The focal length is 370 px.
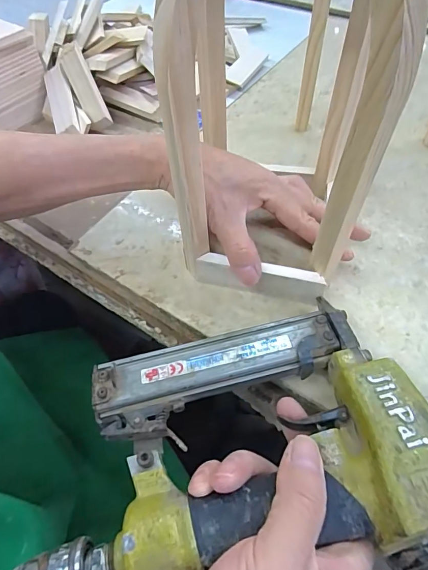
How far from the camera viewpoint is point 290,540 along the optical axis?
16.9cm

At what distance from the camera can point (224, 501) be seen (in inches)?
7.77

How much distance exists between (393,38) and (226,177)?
0.135 metres

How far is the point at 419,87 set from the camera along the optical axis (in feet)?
1.466

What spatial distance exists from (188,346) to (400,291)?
17.3 cm

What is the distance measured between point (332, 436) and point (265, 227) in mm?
183

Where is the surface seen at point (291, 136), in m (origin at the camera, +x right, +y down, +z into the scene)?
(0.090, -0.174, 0.409)

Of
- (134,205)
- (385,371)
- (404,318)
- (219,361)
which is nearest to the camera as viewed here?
(385,371)

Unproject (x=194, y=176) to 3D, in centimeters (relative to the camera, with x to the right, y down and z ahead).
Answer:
(-1.2, -6.7, 21.5)

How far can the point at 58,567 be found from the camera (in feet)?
0.634

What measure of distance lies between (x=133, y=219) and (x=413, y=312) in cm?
25.0

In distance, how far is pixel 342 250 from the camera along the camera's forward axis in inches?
10.19

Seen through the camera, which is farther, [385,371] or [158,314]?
[158,314]

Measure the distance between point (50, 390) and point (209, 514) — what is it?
0.328m

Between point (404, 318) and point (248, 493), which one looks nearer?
point (248, 493)

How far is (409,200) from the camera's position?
347 millimetres

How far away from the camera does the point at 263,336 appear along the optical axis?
0.257 metres

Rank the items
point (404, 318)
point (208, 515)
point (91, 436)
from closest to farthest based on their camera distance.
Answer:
point (208, 515) → point (404, 318) → point (91, 436)

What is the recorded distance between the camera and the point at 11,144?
0.811 feet

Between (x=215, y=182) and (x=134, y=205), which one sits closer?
(x=215, y=182)

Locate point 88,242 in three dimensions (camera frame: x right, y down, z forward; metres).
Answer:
(-0.114, -0.041, 0.333)

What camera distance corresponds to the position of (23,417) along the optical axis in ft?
1.356

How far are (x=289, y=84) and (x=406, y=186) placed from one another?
0.225 meters
